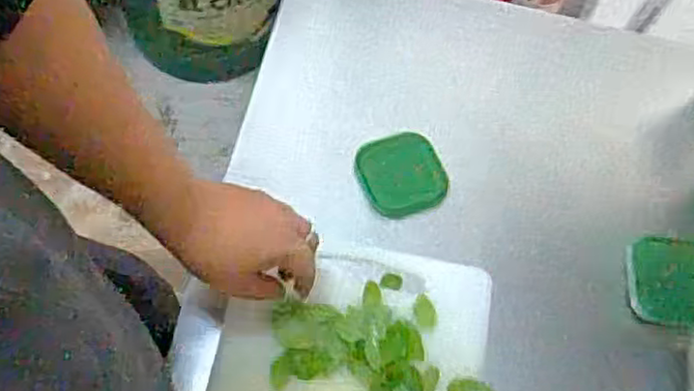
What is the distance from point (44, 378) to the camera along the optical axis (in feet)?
0.998

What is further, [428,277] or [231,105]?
[231,105]

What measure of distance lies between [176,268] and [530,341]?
1.176 ft

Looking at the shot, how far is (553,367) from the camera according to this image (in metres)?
0.667

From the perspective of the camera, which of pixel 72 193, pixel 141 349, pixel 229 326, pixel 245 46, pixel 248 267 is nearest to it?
pixel 141 349

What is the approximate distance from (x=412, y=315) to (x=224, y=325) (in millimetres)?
171

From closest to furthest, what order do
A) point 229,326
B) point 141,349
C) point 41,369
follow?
point 41,369, point 141,349, point 229,326

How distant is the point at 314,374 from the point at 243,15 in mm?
980

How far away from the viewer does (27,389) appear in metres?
0.297

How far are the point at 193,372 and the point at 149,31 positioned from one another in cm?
99.0

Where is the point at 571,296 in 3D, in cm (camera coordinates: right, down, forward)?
(22.3, 10.0, 68.2)

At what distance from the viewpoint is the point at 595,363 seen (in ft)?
2.150

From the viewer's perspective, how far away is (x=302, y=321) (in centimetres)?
62.3

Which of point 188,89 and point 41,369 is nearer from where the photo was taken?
point 41,369

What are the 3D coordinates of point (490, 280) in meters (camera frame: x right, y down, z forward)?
(0.137, 0.081, 0.657)

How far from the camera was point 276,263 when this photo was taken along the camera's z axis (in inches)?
22.02

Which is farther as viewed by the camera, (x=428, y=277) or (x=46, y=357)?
(x=428, y=277)

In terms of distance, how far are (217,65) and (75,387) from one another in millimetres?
1278

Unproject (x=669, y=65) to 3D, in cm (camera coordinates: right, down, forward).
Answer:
(37.0, -14.9, 78.8)

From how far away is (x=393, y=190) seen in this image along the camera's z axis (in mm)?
698

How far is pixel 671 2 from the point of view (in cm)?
149.0

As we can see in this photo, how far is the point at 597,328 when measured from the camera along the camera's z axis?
0.666 metres

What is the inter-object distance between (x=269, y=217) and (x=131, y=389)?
23.4 centimetres
